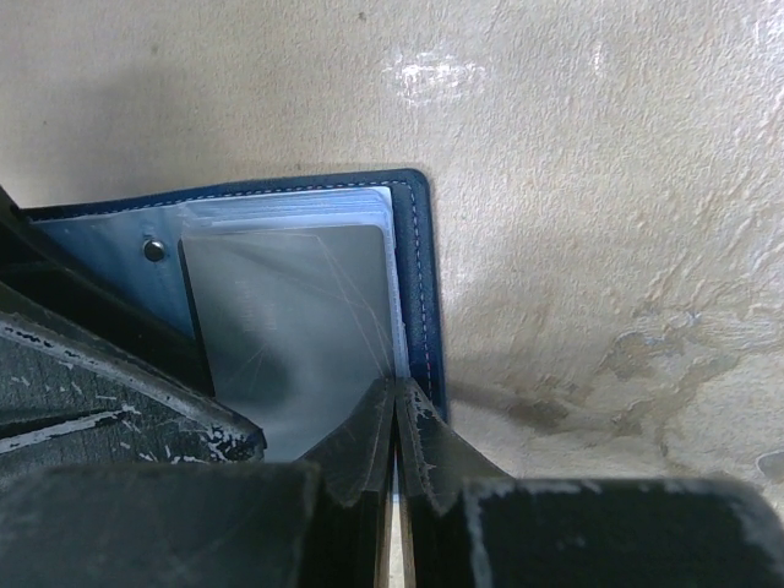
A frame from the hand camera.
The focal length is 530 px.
Q: What is the fingertip distance to the grey credit card at 286,284?
(A) 9.0 cm
(B) 4.3 cm
A: B
